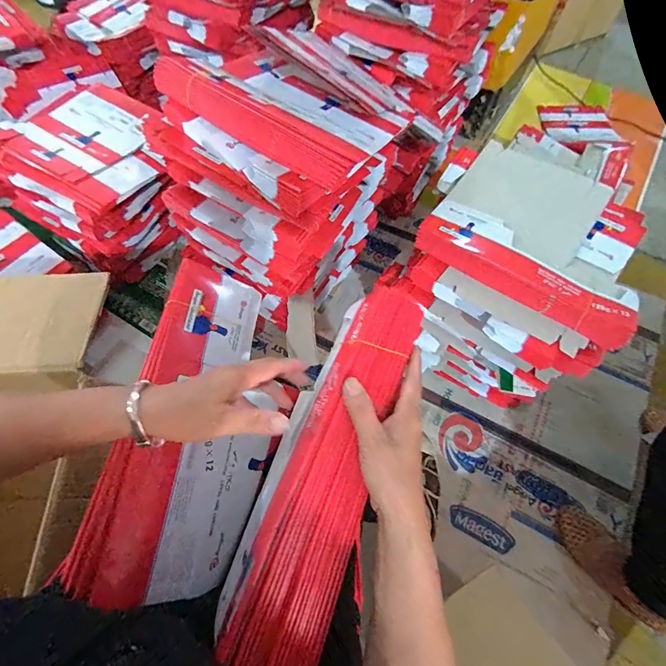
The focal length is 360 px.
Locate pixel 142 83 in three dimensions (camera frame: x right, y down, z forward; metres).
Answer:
(-0.657, -0.862, 1.228)

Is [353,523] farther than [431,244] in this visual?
No

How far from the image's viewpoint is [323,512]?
11.64 inches

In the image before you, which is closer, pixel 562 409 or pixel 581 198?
pixel 581 198

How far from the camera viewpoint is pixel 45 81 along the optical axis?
1.04m

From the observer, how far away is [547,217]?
0.65 meters

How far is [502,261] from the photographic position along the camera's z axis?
583mm

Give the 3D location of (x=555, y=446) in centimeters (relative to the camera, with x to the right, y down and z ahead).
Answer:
(52.1, 26.5, 83.4)

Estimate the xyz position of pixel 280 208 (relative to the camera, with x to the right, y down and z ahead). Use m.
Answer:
(-0.082, -0.196, 0.563)

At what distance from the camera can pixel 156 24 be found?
3.353 feet

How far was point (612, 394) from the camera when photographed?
2.849 ft

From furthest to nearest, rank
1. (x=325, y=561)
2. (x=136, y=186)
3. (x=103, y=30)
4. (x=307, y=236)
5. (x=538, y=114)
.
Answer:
(x=538, y=114), (x=103, y=30), (x=136, y=186), (x=307, y=236), (x=325, y=561)

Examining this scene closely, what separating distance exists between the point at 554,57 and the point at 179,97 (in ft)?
5.89

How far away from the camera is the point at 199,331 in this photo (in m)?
0.42

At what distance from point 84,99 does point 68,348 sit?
28.37 inches

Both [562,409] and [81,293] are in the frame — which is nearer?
[81,293]

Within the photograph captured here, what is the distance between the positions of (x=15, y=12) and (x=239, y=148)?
1.01 metres

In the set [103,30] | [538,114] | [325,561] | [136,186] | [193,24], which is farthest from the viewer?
[538,114]

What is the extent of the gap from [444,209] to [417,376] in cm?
42.4

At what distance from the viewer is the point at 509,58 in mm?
1145

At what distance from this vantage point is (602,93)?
1451 mm

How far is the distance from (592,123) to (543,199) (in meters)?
1.11

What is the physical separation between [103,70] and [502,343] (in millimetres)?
1427
